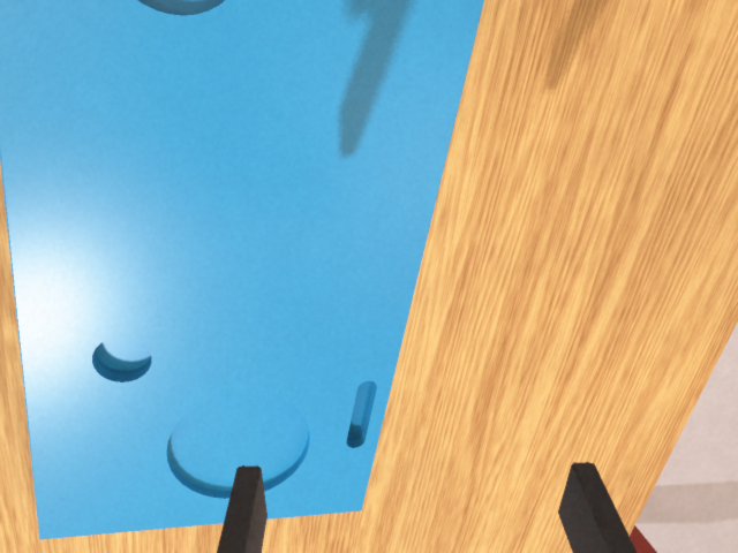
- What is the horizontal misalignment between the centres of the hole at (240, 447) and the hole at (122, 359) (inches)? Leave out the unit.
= 2.1
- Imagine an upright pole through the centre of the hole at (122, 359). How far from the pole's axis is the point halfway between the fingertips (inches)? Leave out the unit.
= 2.6
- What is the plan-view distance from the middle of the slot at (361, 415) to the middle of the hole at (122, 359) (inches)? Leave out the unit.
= 3.3
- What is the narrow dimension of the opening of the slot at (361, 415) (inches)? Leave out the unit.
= 0.3
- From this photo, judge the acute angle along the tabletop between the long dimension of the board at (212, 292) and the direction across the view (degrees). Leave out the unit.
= 79
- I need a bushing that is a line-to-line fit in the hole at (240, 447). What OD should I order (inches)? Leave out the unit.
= 2.0
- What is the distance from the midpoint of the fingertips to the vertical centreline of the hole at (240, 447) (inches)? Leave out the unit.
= 2.9
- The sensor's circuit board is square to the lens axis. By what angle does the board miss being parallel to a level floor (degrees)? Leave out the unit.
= 31
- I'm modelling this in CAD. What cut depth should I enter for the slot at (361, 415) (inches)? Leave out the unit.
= 0.3
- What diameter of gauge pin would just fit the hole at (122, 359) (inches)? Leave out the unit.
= 0.7
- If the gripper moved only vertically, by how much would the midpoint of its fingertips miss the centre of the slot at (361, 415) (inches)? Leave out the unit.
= 2.4
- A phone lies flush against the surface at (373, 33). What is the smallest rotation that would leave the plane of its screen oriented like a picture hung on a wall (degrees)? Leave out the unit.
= 90
